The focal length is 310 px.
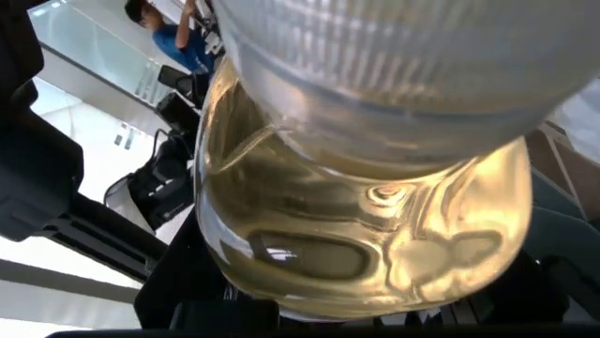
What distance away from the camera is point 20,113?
0.20 metres

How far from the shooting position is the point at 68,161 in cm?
22.8

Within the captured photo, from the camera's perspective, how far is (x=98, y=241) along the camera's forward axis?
26.2 cm

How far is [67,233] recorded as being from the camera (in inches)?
9.74

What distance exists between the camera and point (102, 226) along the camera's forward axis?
26.1 centimetres

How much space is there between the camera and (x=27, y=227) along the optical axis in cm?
22.6
